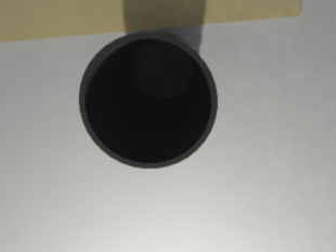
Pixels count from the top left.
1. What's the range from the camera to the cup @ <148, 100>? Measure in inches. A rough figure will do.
15 inches.
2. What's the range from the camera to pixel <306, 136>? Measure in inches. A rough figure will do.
16 inches.
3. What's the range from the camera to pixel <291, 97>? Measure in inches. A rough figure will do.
15 inches.
